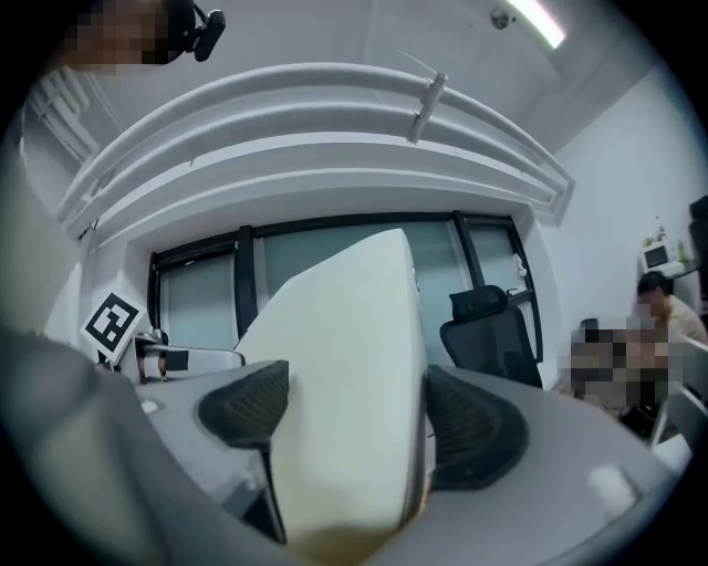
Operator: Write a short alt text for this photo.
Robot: A wide-angle view of a gripper with black pads holding a pale object in a white-walled room.
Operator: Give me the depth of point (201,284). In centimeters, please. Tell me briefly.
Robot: Its depth is about 94 cm.
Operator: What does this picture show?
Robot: It shows a fisheye view of an indoor room, with a pale object between two dark gripper pads, frosted windows and pipes behind it, and a person sitting off to the right.
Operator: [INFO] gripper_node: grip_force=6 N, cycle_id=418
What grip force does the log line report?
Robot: The log line reports a grip force of 6 N.
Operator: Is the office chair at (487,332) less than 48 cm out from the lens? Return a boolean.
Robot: False
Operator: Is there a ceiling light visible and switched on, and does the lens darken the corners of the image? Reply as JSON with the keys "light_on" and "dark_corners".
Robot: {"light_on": true, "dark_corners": true}
